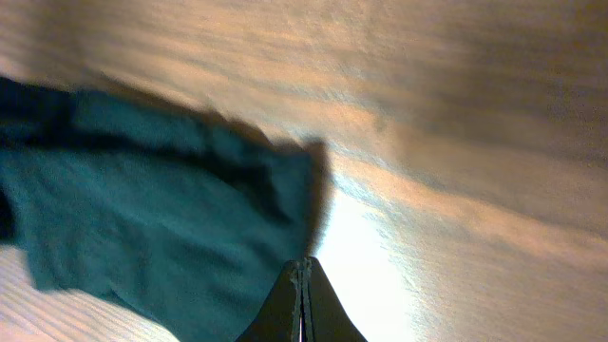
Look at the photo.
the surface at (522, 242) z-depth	142mm
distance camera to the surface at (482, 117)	141mm
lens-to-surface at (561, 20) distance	128mm
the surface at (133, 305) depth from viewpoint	199mm
